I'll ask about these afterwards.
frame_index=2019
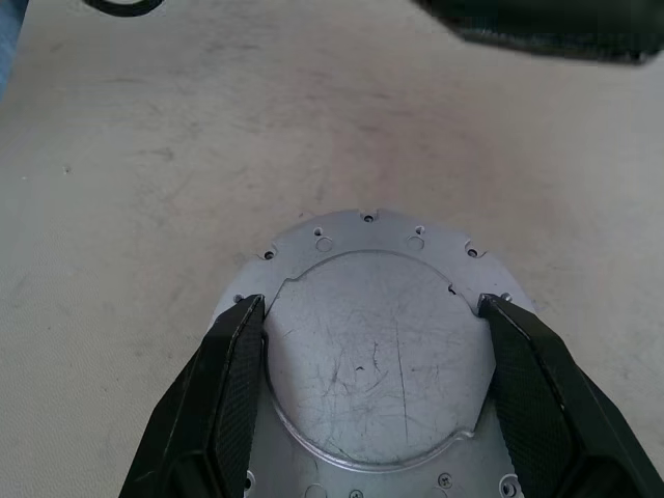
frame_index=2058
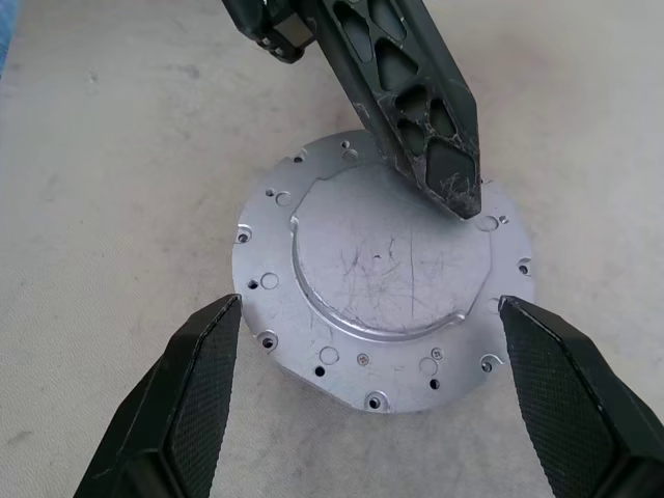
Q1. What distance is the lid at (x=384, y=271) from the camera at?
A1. Approximately 11.8cm.

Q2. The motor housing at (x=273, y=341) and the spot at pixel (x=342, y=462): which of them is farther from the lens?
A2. The spot at pixel (x=342, y=462).

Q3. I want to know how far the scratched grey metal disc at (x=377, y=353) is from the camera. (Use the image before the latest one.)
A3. Approximately 9.6cm.

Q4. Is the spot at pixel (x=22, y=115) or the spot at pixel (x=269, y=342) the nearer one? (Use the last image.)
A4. The spot at pixel (x=269, y=342).

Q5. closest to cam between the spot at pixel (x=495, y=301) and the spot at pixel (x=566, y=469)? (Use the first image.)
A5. The spot at pixel (x=566, y=469).

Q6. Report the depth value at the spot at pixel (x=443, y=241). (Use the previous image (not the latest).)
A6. Approximately 11.3cm.

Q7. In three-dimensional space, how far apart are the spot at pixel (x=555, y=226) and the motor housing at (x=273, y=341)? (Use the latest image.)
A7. Approximately 12.4cm.

